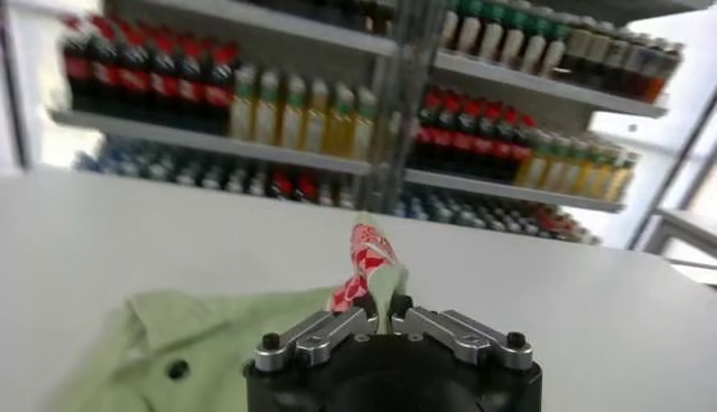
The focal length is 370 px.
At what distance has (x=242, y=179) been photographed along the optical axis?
1209 mm

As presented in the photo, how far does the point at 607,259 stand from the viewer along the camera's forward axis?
691 millimetres

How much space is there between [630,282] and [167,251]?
713mm

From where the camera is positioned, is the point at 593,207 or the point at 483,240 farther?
the point at 593,207

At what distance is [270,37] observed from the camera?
4.111 ft

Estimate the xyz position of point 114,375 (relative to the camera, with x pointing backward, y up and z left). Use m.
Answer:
(-0.274, -0.123, 0.183)

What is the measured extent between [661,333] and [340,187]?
0.997 meters

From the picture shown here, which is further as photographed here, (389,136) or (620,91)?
(620,91)

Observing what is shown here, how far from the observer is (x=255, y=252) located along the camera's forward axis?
46.2 centimetres

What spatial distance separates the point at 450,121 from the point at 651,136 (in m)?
1.279

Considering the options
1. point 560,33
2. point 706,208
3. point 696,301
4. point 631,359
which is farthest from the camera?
point 706,208

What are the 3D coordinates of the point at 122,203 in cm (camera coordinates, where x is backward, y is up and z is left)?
(-49.5, 1.2, 31.8)

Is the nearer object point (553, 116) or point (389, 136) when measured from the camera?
point (389, 136)

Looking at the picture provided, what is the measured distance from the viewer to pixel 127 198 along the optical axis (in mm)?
509

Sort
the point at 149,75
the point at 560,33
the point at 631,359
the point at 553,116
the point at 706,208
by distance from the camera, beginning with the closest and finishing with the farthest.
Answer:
the point at 631,359
the point at 149,75
the point at 560,33
the point at 553,116
the point at 706,208

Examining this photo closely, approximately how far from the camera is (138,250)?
0.416 metres

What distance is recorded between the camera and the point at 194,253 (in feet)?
1.419

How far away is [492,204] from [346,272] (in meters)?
1.167

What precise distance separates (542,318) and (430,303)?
152mm

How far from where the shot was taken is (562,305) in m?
0.509

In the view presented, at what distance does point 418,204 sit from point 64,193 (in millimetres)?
1059

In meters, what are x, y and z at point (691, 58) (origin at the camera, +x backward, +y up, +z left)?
(-1.641, 0.684, -1.489)

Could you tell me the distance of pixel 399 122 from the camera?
102.7cm
